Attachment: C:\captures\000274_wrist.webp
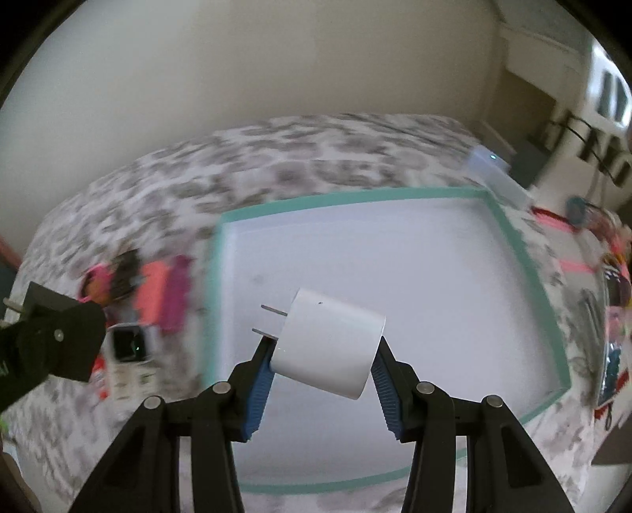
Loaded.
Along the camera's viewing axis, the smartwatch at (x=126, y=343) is 5.7 in out.
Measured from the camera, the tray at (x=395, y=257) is 8.4 in away.
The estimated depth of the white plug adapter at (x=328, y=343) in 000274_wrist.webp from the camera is 3.9 in.
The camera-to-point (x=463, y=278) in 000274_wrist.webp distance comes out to 7.8 in.
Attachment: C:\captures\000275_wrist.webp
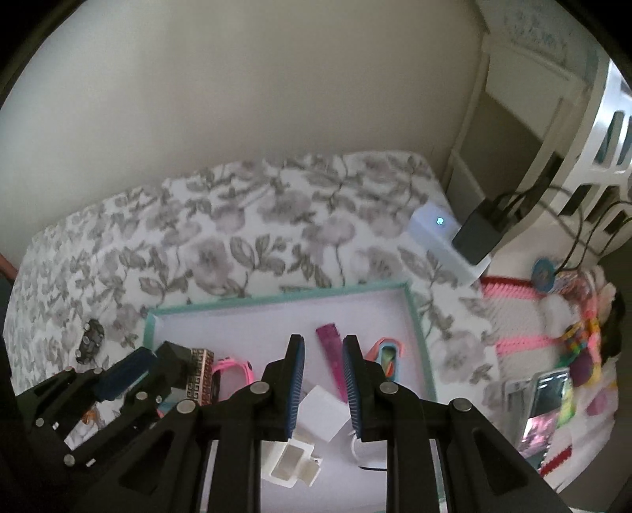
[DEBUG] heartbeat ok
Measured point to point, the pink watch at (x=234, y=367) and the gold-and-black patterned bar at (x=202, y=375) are 1.6 in apart.
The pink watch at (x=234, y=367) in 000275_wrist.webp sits 9.0 in from the camera.
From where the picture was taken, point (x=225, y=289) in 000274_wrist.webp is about 7.9 in away.
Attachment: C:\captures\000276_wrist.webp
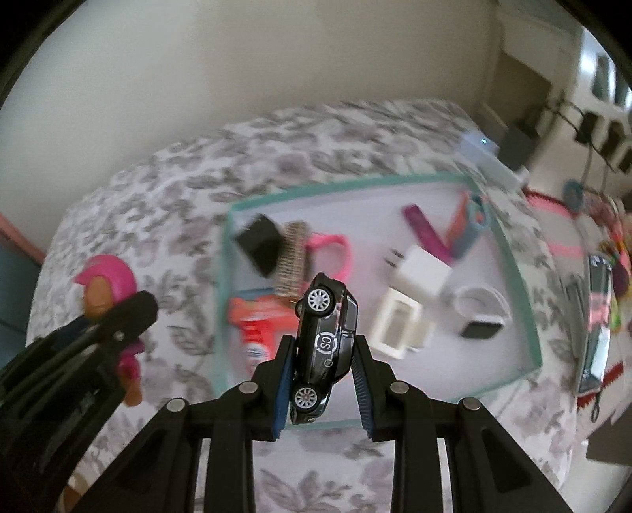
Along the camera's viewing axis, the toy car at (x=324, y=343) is 4.0 in out.
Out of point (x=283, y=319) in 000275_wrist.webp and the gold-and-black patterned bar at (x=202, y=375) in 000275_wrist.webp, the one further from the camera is point (x=283, y=319) in 000275_wrist.webp.
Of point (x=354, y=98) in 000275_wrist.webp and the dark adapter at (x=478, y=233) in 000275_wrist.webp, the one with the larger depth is point (x=354, y=98) in 000275_wrist.webp.
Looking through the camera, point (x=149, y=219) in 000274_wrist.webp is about 10.4 in away.
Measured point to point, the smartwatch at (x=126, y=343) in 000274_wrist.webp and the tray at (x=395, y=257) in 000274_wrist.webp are 9.6 in apart.
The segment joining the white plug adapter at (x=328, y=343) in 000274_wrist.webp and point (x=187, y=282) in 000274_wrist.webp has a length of 7.0 in.
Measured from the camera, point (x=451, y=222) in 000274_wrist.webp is 9.1 in away.
